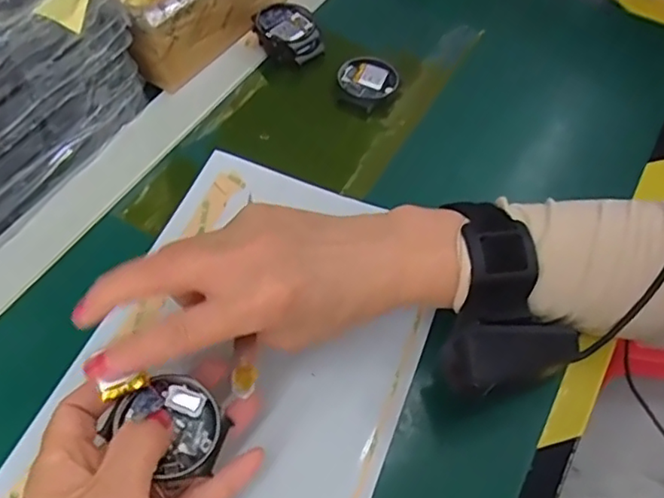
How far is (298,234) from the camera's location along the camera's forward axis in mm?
279

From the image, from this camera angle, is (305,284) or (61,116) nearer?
(305,284)

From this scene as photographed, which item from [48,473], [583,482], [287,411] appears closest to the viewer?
[48,473]

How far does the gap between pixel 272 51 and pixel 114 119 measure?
12.6cm

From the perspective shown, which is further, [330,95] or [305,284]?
[330,95]

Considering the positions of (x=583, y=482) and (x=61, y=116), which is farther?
(x=583, y=482)

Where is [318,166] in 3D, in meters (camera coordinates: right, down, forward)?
(-0.010, -0.062, 0.453)

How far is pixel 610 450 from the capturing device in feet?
3.462

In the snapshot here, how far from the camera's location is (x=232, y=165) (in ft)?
1.300

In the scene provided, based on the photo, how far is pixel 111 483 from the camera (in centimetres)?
21.8

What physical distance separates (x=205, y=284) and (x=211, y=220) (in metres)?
0.121

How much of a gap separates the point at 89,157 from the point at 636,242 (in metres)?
0.337

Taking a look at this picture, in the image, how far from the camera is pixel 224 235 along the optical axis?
27.6 cm

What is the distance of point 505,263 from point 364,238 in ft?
0.228

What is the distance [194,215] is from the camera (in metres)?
0.376

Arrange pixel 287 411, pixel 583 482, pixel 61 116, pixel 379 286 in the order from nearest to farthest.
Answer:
pixel 379 286 < pixel 287 411 < pixel 61 116 < pixel 583 482

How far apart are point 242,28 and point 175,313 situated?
0.287 metres

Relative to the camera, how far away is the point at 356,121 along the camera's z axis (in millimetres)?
438

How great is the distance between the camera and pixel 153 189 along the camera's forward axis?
1.575 ft

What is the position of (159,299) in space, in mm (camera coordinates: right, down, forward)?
(-74, 22, 260)

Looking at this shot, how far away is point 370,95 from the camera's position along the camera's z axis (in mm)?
439

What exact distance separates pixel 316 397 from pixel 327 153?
19.3 cm

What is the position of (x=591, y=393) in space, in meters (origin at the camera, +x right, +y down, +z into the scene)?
(0.148, 0.083, 0.346)
